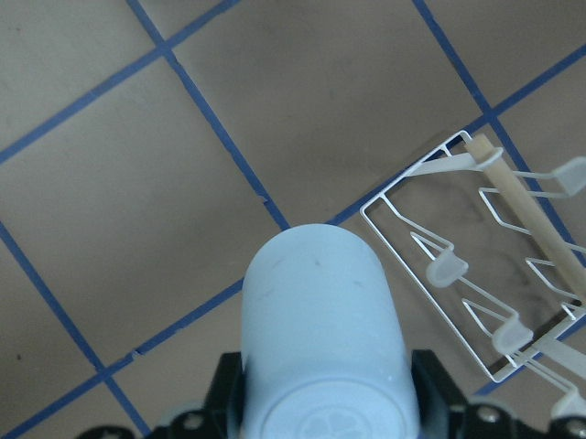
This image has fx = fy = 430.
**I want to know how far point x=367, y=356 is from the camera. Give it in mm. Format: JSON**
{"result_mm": 130}

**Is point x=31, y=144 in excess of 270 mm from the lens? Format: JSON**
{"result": true}

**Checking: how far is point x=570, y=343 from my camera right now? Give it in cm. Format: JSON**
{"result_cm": 44.4}

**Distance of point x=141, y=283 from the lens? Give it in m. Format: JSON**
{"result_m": 0.434}

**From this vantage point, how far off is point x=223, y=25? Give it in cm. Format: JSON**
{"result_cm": 42.4}

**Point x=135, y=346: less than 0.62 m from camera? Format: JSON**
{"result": true}

